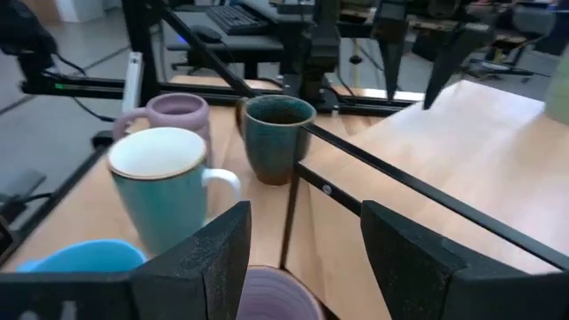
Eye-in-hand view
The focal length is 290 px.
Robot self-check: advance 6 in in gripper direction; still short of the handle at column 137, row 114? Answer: Yes.
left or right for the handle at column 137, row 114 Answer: left
